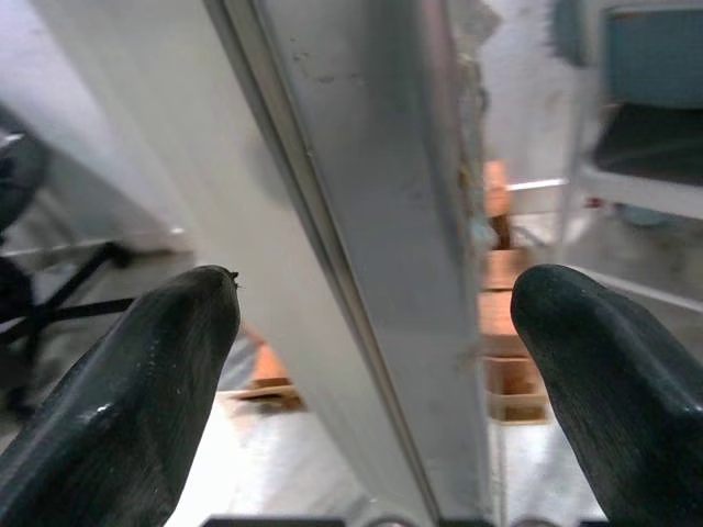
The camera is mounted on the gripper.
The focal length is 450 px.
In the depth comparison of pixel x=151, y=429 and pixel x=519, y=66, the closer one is pixel x=151, y=429.
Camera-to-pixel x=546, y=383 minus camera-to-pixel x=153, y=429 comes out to 1.1 inches.
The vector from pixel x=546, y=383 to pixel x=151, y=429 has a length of 2.9 inches.
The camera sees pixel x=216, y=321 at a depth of 3.5 inches.
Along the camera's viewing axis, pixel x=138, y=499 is 2.5 inches out.
